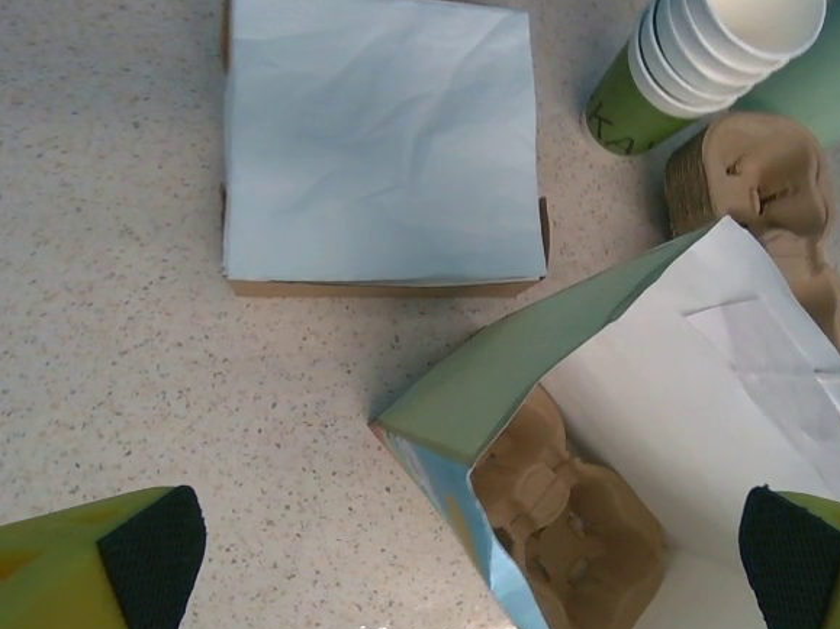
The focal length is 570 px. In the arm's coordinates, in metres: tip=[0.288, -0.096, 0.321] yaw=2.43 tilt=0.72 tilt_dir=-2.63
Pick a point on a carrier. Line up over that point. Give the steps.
Carrier: at (573, 522)
Going straight down, the gripper lands at: (345, 444)
Gap right in the image: about 0.163 m
Gap up in the image: about -0.056 m
Image right, in the arm's axes = (cos(yaw), sin(yaw)) = (cos(2.43), sin(2.43)) = (-0.757, 0.653)
Image up, in the arm's axes = (-sin(yaw), cos(yaw)) = (-0.653, -0.757)
Move = gap right * image right + gap up * image up = 0.163 * (-0.757, 0.653) + (-0.056) * (-0.653, -0.757) = (-0.087, 0.149) m
Target = tip + move = (0.288, -0.096) + (-0.087, 0.149) = (0.201, 0.053) m
Distance to move = sqrt((-0.087)^2 + 0.149^2) = 0.173 m
Lined up to begin with (within 0.02 m)? 0.173 >= 0.02, so no
